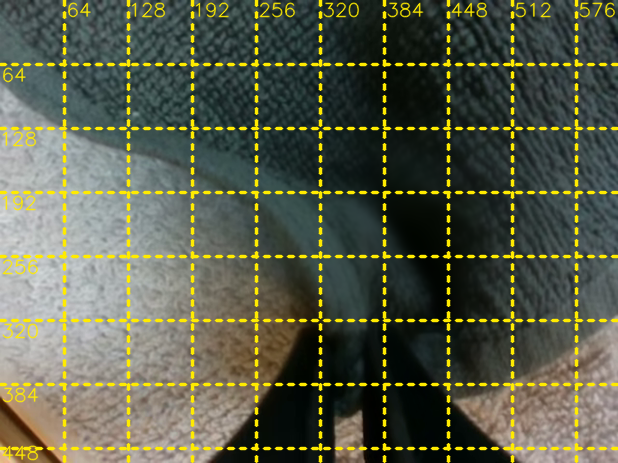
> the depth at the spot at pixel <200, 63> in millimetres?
Around 134 mm.
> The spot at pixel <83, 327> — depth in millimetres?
I'd estimate 123 mm.
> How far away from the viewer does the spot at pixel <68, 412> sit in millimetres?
About 127 mm from the camera.
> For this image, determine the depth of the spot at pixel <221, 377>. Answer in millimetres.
124 mm or so.
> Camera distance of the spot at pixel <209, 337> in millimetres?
That's 122 mm.
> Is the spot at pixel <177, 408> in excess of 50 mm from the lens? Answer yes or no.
Yes.
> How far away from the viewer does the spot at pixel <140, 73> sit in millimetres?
Maybe 135 mm.
